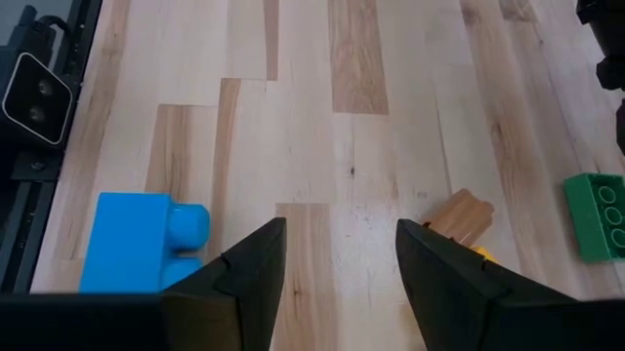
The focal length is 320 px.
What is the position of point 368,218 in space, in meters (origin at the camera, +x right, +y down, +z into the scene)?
(0.040, 0.030, 0.226)

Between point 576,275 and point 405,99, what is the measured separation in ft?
0.605

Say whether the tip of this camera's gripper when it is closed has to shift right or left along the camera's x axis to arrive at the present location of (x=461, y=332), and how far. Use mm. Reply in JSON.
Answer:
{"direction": "right", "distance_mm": 21}

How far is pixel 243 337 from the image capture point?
0.063 m

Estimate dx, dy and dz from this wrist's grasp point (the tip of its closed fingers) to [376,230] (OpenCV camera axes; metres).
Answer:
(0.034, 0.020, 0.115)

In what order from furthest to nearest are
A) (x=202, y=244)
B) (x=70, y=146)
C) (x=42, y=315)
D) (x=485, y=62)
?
1. (x=485, y=62)
2. (x=70, y=146)
3. (x=202, y=244)
4. (x=42, y=315)

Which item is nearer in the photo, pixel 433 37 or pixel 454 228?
pixel 454 228

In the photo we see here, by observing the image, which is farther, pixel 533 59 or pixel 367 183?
pixel 533 59

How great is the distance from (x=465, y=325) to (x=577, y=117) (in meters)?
0.312

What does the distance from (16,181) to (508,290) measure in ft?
0.888

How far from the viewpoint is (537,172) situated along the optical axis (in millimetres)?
258

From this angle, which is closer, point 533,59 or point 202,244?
point 202,244

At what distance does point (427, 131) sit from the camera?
0.257 meters

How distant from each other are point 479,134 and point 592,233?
106 mm

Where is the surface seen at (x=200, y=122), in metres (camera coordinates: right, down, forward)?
(-0.083, -0.040, 0.233)

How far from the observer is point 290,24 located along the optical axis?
0.274 meters

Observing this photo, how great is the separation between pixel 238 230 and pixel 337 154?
0.090 meters

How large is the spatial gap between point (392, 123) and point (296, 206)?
0.104 meters

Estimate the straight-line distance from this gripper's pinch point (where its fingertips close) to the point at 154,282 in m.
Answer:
0.115

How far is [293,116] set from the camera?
245 millimetres

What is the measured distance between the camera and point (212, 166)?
8.79 inches

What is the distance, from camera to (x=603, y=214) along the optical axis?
8.96 inches

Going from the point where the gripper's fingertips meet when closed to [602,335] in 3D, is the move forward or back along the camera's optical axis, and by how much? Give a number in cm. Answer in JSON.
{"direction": "back", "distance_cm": 7.1}

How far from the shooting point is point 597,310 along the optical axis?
39 millimetres

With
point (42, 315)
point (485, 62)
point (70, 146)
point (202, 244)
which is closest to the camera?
point (42, 315)

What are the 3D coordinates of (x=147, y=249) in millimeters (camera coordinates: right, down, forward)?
(-89, 39, 170)

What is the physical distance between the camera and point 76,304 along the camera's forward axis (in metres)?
0.035
